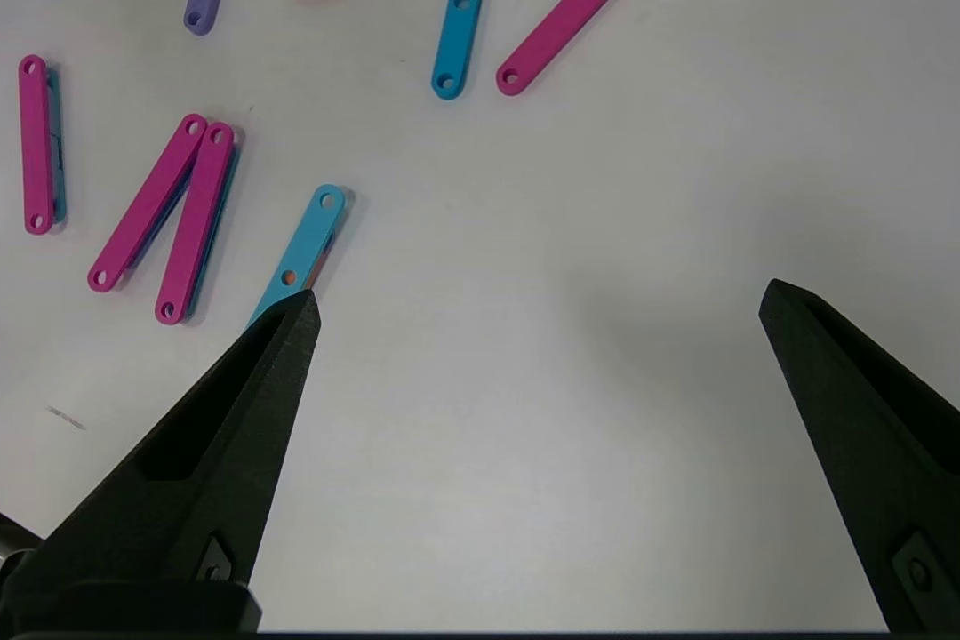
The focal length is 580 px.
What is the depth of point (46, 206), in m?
0.38
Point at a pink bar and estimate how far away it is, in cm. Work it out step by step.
Position in the image: (161, 183)
Endpoints: (96, 290), (203, 117)
Size in pixels = √((203 − 96)² + (290 − 117)²) = 203 px
Real size ≈ 12.9 cm
Depth = focal length × real size ÷ size in pixels = 580 × 12.9 ÷ 203 = 36.9 cm
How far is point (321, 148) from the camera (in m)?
0.35
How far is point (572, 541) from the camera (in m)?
0.29
